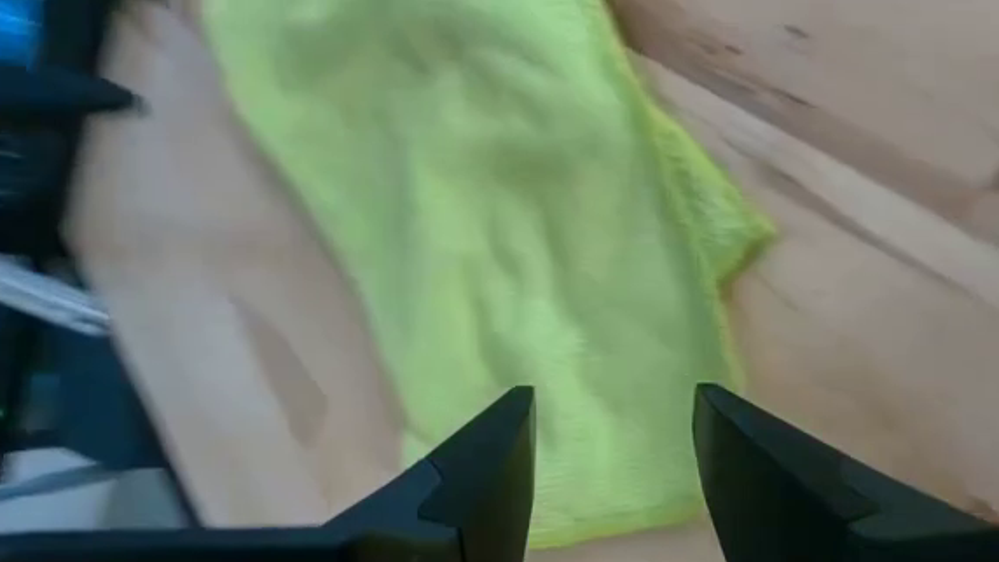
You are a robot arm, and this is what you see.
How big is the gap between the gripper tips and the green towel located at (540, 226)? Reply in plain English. 92 millimeters away.
